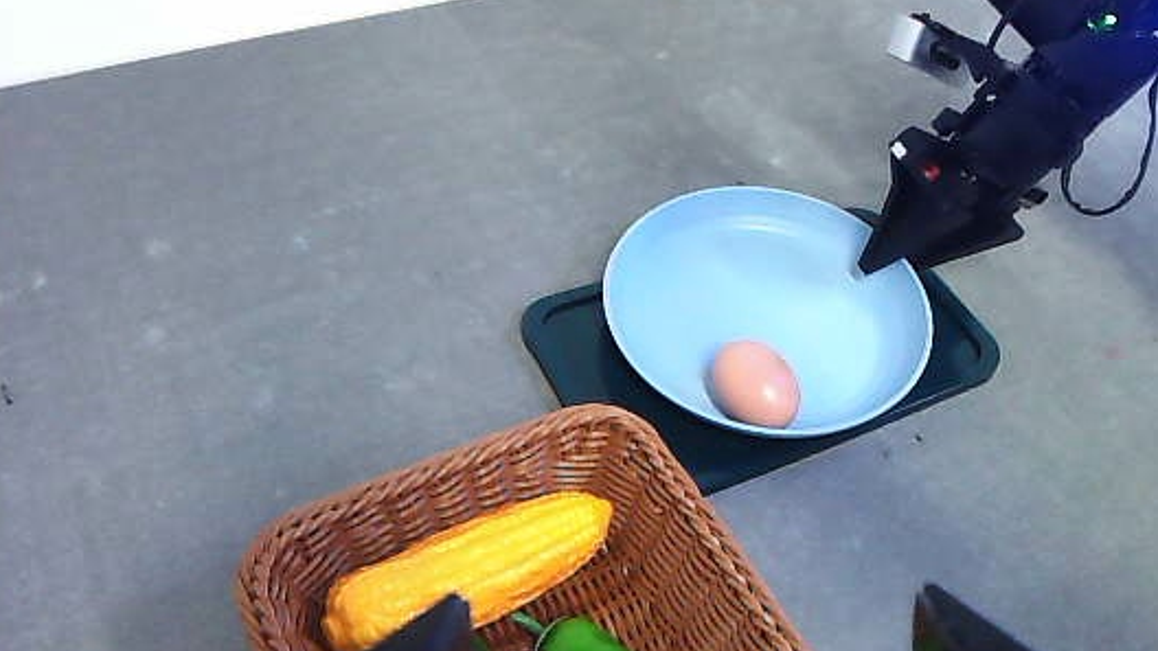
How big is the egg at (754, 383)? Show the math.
Real span ≈ 5.1 cm
Opposite edges: (709, 383), (797, 383)
Span in pixels = 797 − 709 = 88 px
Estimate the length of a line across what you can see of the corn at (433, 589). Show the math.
Real span ≈ 13.3 cm
Opposite edges: (325, 633), (608, 520)
Span in pixels = √((608 − 325)² + (633 − 520)²) = 305 px
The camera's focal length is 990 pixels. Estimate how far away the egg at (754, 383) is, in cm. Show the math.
Depth = focal length × real span ÷ span in pixels = 990 × 5.1 ÷ 88 = 57.4 cm
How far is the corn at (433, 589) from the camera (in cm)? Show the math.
Depth = focal length × real span ÷ span in pixels = 990 × 13.3 ÷ 305 = 43.2 cm
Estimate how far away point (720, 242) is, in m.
0.662
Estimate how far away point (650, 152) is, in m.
0.736
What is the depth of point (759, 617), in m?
0.436
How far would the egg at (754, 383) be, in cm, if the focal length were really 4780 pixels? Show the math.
Depth = focal length × real span ÷ span in pixels = 4780 × 5.1 ÷ 88 = 277.0 cm
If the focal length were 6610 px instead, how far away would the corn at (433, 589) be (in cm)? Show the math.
Depth = focal length × real span ÷ span in pixels = 6610 × 13.3 ÷ 305 = 288.2 cm
